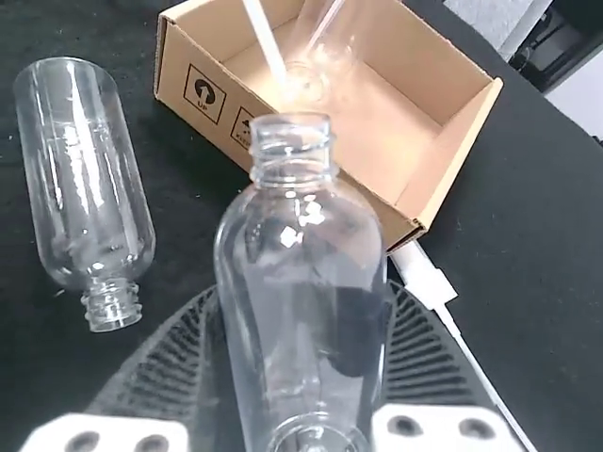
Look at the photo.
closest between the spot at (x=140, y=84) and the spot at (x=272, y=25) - The spot at (x=140, y=84)
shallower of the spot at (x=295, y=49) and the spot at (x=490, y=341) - The spot at (x=490, y=341)
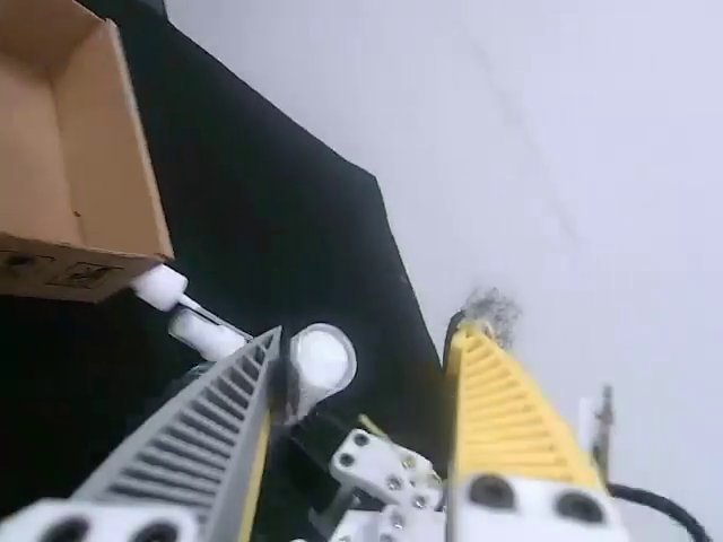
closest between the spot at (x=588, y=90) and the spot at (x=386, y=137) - The spot at (x=588, y=90)
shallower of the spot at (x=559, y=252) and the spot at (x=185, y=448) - The spot at (x=185, y=448)
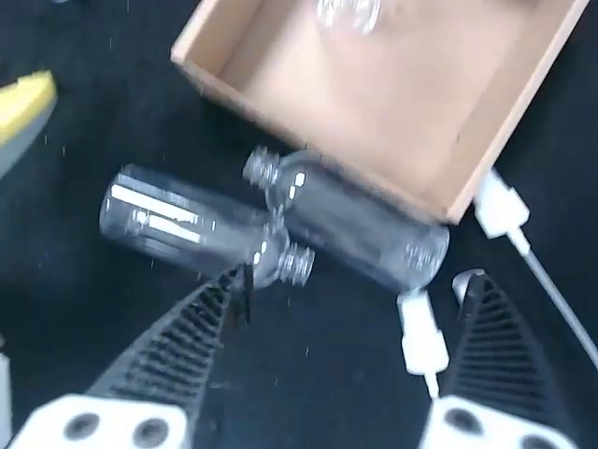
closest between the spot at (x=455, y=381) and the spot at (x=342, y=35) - The spot at (x=455, y=381)
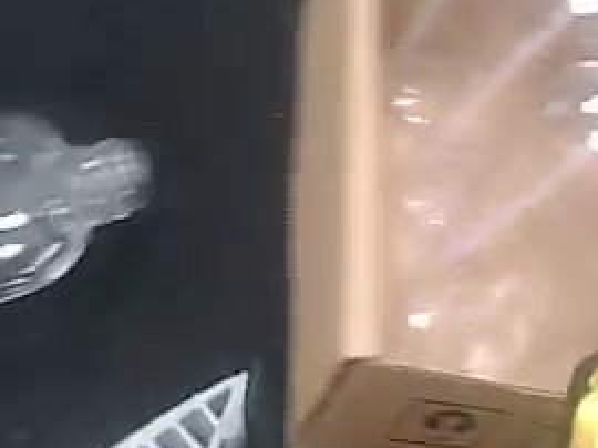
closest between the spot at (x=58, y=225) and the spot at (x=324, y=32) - The spot at (x=58, y=225)
